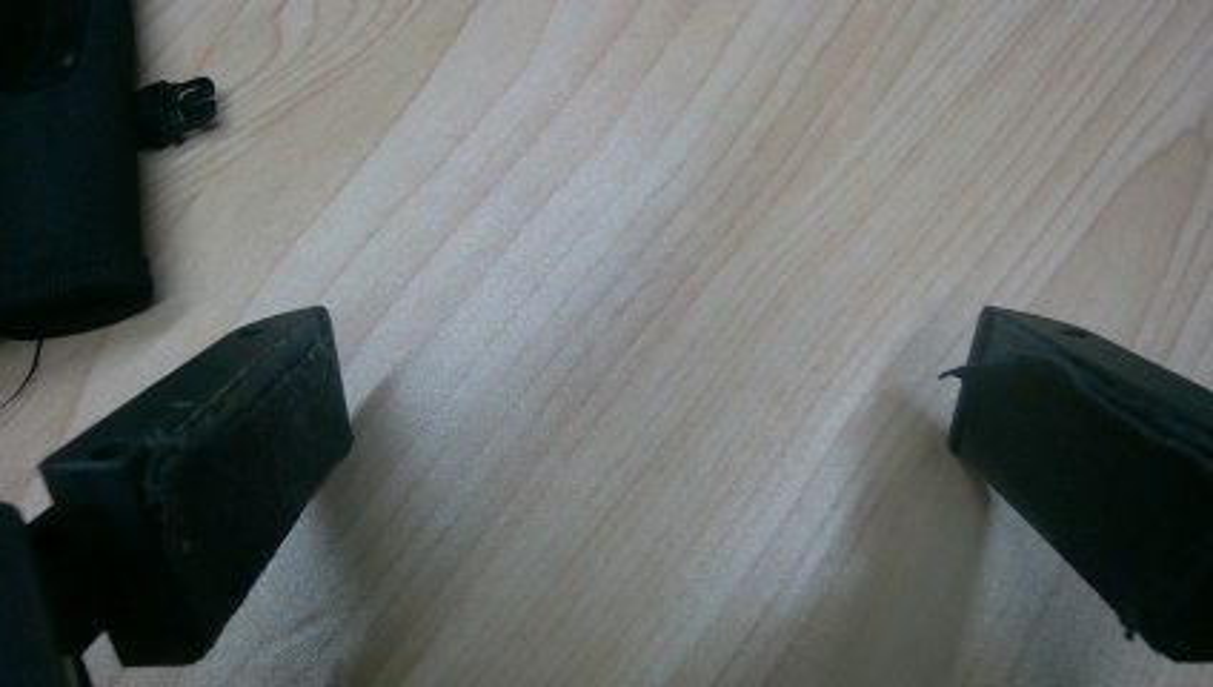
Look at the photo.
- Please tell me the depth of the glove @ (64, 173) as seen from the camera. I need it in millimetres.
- Roughly 101 millimetres from the viewpoint.
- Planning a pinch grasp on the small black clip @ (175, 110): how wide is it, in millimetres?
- 13 millimetres, roughly.
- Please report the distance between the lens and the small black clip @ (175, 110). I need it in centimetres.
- Somewhere near 11.5 centimetres.
